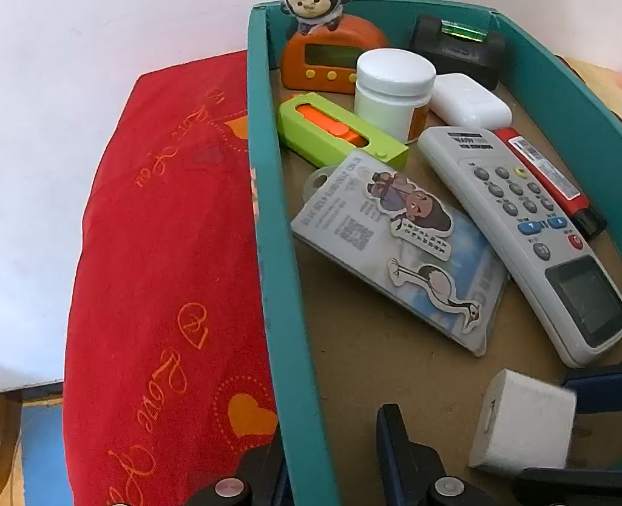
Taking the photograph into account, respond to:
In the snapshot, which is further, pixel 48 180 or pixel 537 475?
pixel 48 180

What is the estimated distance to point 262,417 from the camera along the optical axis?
0.400 feet

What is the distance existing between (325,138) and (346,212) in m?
0.050

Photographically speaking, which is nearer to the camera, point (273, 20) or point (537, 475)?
point (537, 475)

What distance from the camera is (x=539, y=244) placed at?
13.0 cm

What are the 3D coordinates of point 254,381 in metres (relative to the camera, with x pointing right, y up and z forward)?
(-0.021, -0.046, 0.130)

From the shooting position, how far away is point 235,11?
0.279m

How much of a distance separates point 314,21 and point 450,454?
0.244m

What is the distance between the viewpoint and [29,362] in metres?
0.665

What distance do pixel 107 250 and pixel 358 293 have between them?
128mm

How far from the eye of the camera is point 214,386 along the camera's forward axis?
130 mm

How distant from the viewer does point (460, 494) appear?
0.200ft

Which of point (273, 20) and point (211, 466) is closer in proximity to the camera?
point (211, 466)

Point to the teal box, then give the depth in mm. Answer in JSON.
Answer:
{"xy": [284, 302], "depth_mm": 91}

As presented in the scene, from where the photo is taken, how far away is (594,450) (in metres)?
0.101

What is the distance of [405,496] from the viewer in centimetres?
6.5

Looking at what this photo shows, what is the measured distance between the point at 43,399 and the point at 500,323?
3.726 feet

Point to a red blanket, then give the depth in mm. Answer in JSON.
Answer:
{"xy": [162, 290], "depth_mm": 155}

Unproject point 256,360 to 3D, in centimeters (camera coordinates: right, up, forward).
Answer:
(-2.1, -4.0, 13.4)
